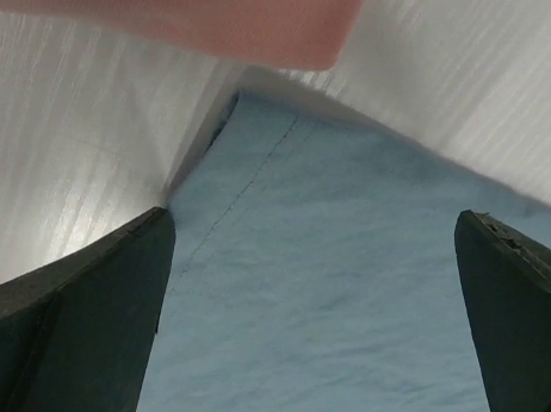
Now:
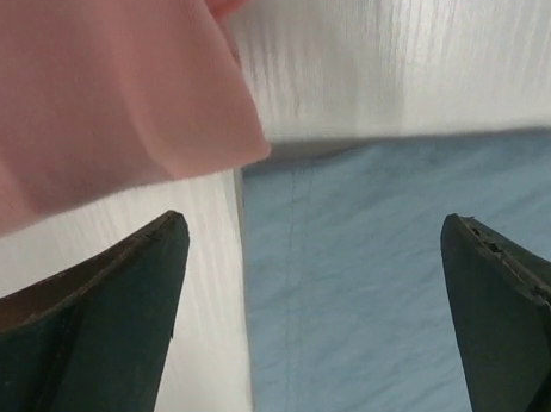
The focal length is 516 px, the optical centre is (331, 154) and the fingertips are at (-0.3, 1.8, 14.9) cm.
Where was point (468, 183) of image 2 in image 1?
[435, 215]
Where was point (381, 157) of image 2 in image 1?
[376, 148]
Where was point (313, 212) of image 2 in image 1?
[278, 179]
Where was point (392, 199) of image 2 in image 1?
[359, 201]
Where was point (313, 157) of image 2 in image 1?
[321, 115]
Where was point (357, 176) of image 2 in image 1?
[343, 158]
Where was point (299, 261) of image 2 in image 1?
[224, 232]
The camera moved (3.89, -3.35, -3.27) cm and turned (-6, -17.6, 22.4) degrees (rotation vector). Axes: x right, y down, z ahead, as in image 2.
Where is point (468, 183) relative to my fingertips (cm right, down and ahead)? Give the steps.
Same point in image 1: (435, 215)
Lens distortion: small
With the camera's turn undone = (435, 215) rotated by (6, 17.6, -22.4) degrees = (619, 83)
Shift in x = 619 - 468 = 151 px
Pixels from centre = 619 - 331 = 288 px
Depth = (focal length * move right - pixels from centre * move ahead) / shift = (516 * 3.89 - 288 * (-3.27)) / 151 = (2007.24 - (-941.76)) / 151 = 2949 / 151 = 19.5 cm
Right of the camera = (x - centre x) * depth / focal length = (468 - 331) * 19.5 / 516 = 5.2 cm
Down from the camera = (y - centre y) * depth / focal length = (183 - 154) * 19.5 / 516 = 1.1 cm
From the fingertips = (right, down, depth) - fingertips = (5.2, 1.1, 19.5) - (-0.3, 1.8, 14.9) = (5.5, -0.7, 4.6) cm
Would closing now pinch that exact spot? no
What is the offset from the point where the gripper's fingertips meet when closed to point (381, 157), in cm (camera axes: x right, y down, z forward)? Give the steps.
Same point in image 1: (376, 148)
Lens distortion: small
With the camera's turn undone = (376, 148) rotated by (6, 17.6, -22.4) degrees = (525, 41)
Shift in x = 525 - 381 = 144 px
Pixels from centre = 525 - 331 = 194 px
Depth = (focal length * move right - pixels from centre * move ahead) / shift = (516 * 3.89 - 194 * (-3.27)) / 144 = (2007.24 - (-634.38)) / 144 = 2641.62 / 144 = 18.3 cm
Right of the camera = (x - centre x) * depth / focal length = (381 - 331) * 18.3 / 516 = 1.8 cm
Down from the camera = (y - centre y) * depth / focal length = (157 - 154) * 18.3 / 516 = 0.1 cm
From the fingertips = (right, down, depth) - fingertips = (1.8, 0.1, 18.3) - (-0.3, 1.8, 14.9) = (2.1, -1.7, 3.4) cm
Would closing now pinch that exact spot? no
